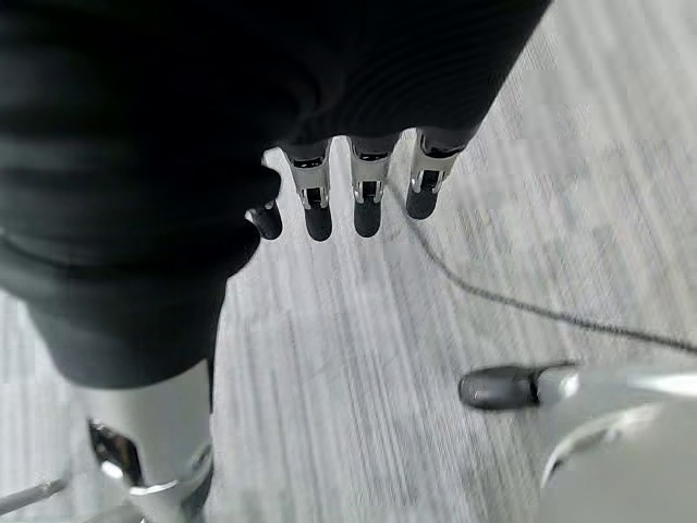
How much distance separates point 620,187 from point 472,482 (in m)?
0.556

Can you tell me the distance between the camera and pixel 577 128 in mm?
577

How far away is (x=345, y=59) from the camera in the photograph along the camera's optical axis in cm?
8.5

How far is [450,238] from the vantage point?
60.0cm

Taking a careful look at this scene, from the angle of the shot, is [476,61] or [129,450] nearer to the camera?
[476,61]

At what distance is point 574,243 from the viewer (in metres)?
0.549

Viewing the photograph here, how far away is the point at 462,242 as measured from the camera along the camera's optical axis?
593 mm

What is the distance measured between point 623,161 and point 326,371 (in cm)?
64.5

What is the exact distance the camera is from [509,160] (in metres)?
0.598

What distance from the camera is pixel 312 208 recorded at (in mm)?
203

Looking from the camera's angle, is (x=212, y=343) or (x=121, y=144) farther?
(x=212, y=343)

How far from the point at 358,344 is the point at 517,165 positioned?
17.29 inches

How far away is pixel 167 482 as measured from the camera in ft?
0.523

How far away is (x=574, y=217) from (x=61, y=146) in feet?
2.247

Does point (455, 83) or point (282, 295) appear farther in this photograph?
point (282, 295)

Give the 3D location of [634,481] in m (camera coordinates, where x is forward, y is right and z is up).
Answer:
(0.224, 0.222, -0.149)

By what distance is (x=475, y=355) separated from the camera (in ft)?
1.828

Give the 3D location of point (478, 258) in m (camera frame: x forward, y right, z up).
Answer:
(0.582, 0.261, 0.033)

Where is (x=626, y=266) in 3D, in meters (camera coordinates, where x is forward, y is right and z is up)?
(0.524, 0.488, 0.018)

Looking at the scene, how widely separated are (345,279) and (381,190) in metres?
0.473

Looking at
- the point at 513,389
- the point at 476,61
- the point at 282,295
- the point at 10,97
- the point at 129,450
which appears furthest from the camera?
the point at 282,295

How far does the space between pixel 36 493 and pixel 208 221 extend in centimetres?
105.2

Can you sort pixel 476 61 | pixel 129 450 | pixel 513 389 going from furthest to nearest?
pixel 513 389 > pixel 129 450 > pixel 476 61
